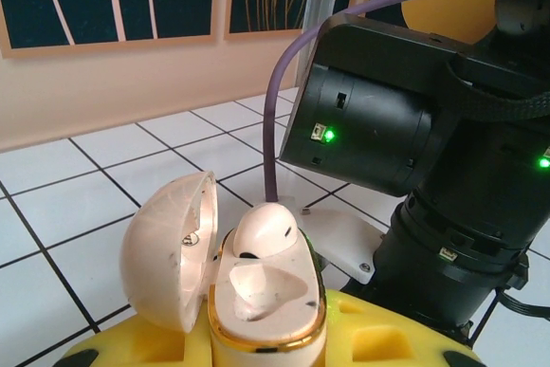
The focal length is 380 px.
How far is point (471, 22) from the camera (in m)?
0.620
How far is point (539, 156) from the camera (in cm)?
14.3
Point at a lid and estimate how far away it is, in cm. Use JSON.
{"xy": [170, 245], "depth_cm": 6.3}
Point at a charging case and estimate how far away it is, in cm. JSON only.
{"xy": [265, 302], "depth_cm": 7.5}
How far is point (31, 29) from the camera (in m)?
0.461
